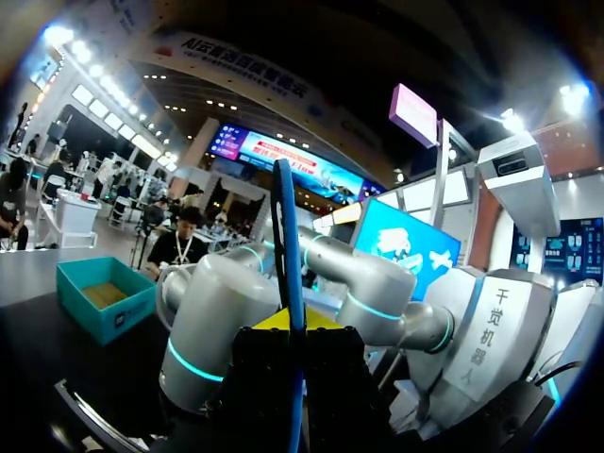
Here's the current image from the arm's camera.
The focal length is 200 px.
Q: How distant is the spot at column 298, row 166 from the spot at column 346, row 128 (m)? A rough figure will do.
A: about 2.1 meters
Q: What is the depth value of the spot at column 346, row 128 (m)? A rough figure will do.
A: about 4.9 meters
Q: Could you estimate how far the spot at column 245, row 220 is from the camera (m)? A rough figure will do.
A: about 6.6 meters
